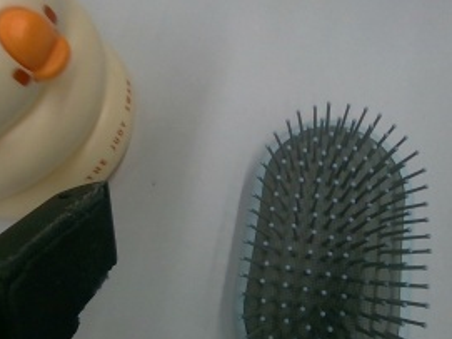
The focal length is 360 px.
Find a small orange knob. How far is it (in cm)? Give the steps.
Position in the image: (34, 42)
Endpoints: (16, 58), (50, 21)
Apparent span = √((50 - 16)² + (58 - 21)²) = 50 px
Actual span ≈ 1.5 cm
Depth = focal length · actual span / apparent span = 360 · 1.5 / 50 = 10.8 cm
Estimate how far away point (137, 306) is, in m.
0.169
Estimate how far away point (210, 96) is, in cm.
20.1
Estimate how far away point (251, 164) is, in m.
0.187
